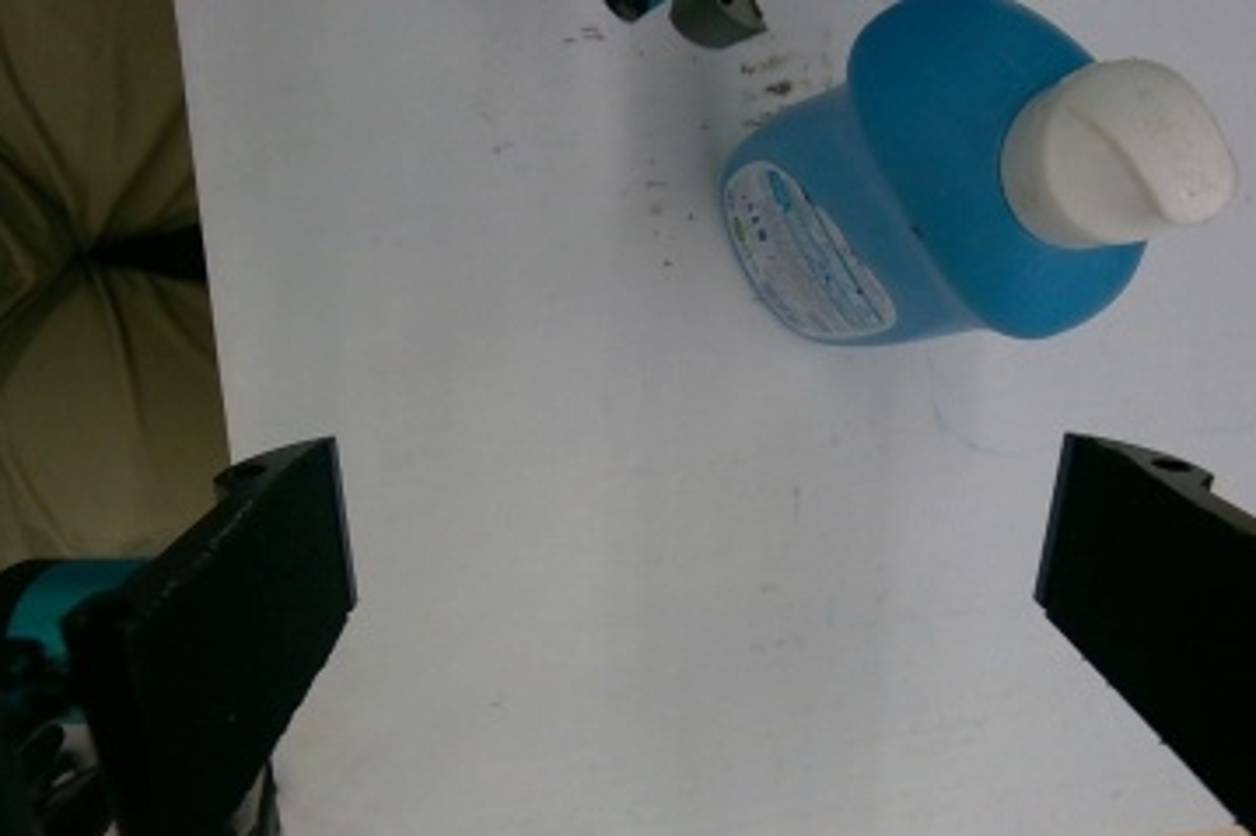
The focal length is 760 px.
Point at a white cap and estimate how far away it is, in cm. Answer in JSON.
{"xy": [1121, 166], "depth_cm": 13.3}
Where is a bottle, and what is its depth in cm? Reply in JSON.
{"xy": [949, 197], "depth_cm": 16.1}
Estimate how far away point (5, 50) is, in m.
0.39
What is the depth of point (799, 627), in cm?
34.1
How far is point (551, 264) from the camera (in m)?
0.32
